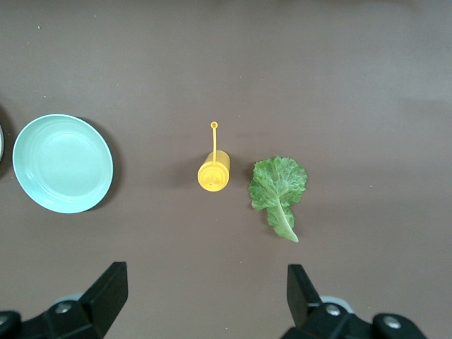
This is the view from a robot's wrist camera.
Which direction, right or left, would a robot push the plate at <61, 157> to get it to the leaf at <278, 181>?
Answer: right
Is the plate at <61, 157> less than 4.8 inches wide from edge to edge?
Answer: no
